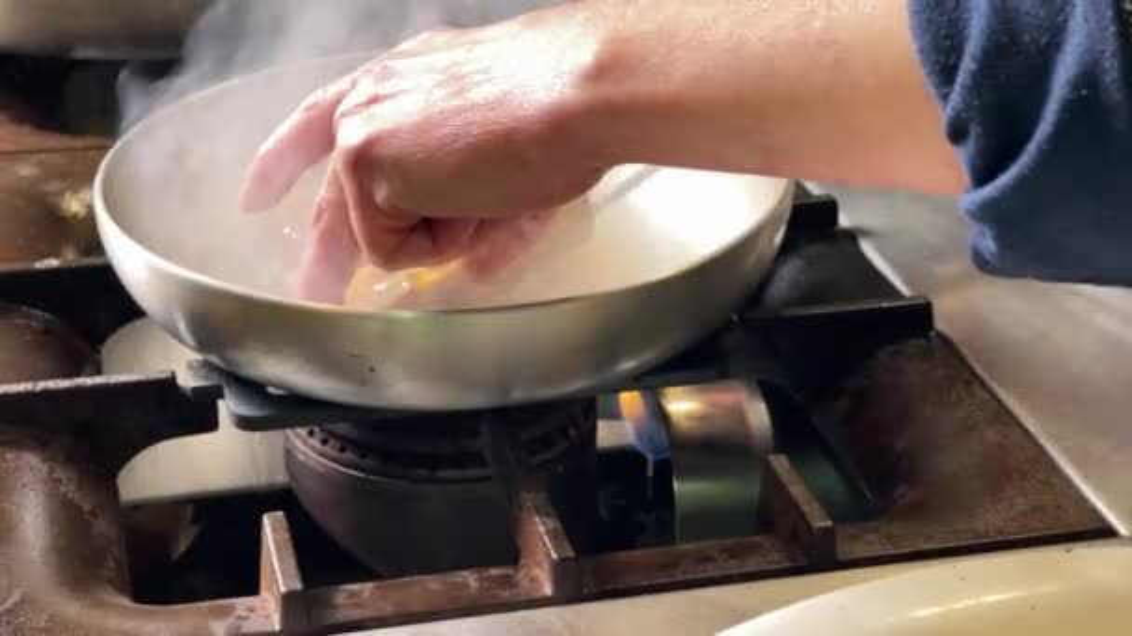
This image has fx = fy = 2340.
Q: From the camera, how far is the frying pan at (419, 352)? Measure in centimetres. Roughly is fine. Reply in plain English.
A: Somewhere near 89 cm.
